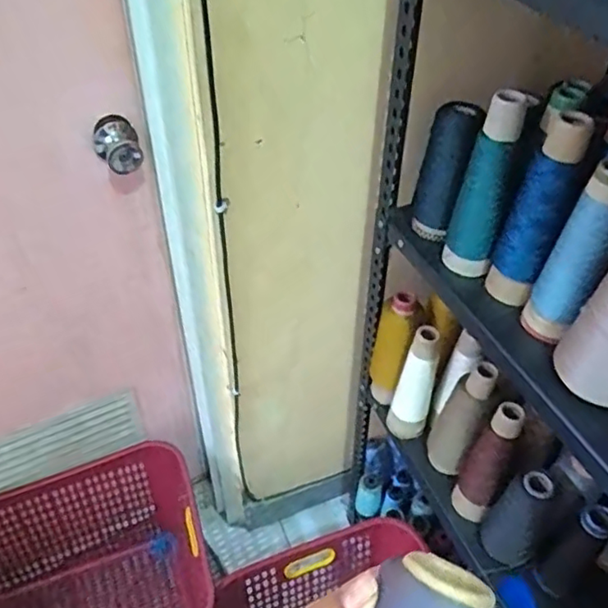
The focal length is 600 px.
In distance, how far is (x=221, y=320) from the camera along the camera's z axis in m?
0.97

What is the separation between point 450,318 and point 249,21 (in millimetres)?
516

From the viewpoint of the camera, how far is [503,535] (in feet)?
2.83

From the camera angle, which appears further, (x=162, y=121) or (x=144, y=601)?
(x=144, y=601)

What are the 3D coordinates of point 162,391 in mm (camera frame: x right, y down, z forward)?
(-302, 187, 1275)

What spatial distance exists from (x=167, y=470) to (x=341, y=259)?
631 millimetres

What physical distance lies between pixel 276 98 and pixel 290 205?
0.532ft

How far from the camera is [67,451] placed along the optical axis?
1167 mm

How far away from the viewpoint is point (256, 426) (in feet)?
3.82

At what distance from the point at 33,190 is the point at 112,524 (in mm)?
789

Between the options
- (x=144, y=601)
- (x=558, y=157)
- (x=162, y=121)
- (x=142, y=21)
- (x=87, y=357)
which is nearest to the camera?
(x=558, y=157)

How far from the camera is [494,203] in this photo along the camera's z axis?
2.266 ft

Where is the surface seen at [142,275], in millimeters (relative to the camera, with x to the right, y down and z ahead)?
(-293, -52, 1084)

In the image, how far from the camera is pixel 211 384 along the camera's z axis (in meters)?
1.07

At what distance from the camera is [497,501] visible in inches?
34.28

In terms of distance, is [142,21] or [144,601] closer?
[142,21]

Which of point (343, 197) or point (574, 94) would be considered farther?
point (343, 197)

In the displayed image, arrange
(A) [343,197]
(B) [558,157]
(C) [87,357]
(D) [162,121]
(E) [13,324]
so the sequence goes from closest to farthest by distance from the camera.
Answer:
(B) [558,157] → (D) [162,121] → (A) [343,197] → (E) [13,324] → (C) [87,357]

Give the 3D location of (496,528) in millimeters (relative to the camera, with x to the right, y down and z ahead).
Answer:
(279, 324, 869)

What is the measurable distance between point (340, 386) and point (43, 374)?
570 mm

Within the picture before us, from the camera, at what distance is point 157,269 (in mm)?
1088

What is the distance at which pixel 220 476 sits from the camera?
4.336ft

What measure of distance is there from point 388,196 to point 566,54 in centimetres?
34.7
